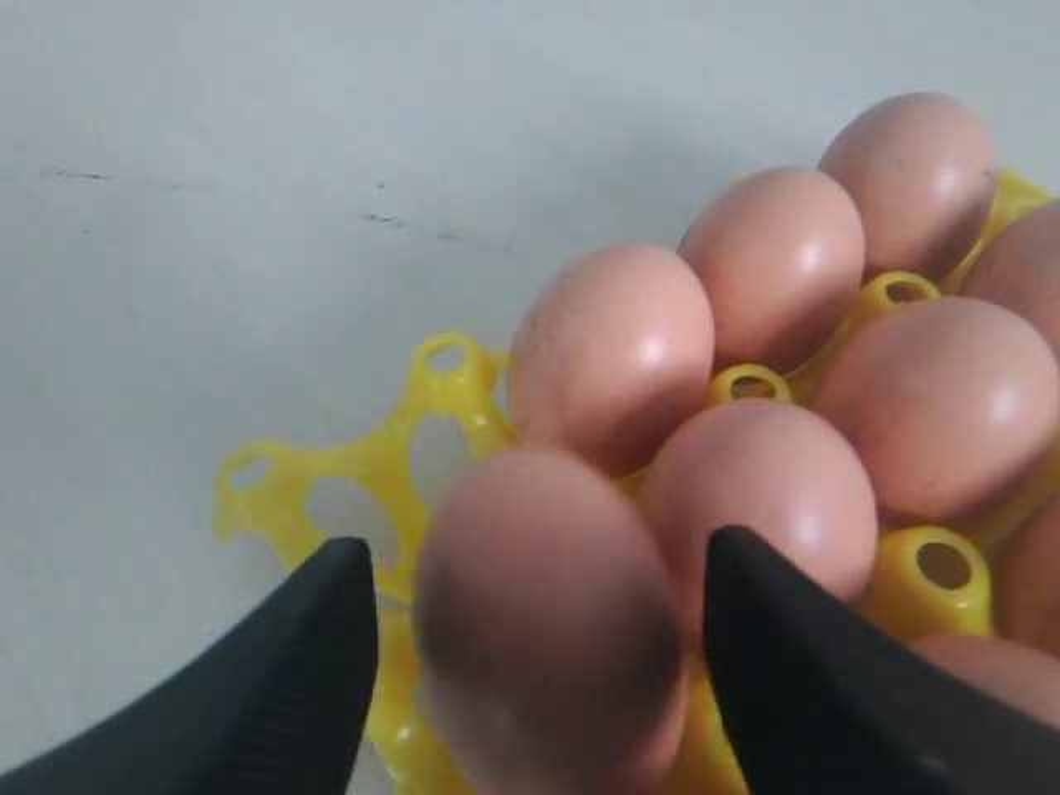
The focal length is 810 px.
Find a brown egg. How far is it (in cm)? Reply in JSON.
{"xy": [915, 161], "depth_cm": 18.7}
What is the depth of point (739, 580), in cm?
10.9
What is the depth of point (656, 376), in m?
0.163
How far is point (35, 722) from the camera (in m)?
0.185
